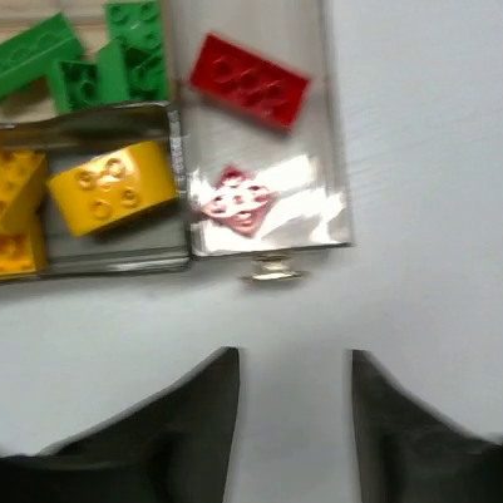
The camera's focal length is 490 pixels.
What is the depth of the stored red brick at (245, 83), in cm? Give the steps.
Physical span ≈ 6.3 cm
Edge pixels: (196, 61), (300, 108)
Span in the image = sqrt((300 - 196)^2 + (108 - 61)^2) = 114 px
Depth = focal length * physical span / span in the image = 490 * 6.3 / 114 = 27.1 cm
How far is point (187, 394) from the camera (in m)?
0.104
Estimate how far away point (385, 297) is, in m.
0.320
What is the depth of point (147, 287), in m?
0.301
